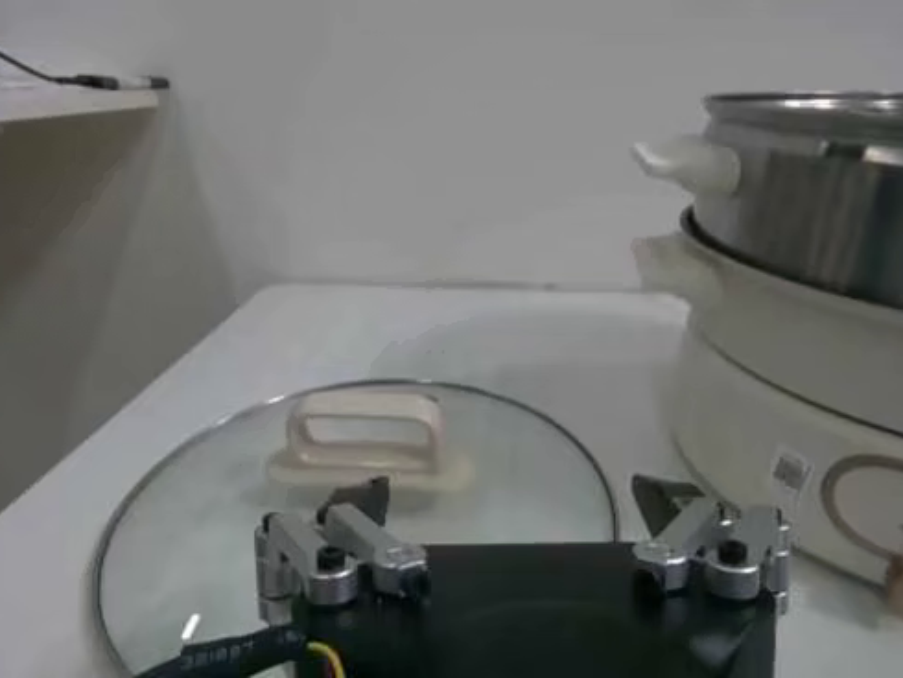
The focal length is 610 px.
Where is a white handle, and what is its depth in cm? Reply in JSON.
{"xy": [686, 161], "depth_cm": 30.6}
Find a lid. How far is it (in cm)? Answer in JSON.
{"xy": [498, 479], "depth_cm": 37.6}
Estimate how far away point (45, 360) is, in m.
0.77
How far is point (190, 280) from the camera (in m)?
0.71
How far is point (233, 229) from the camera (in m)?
0.68
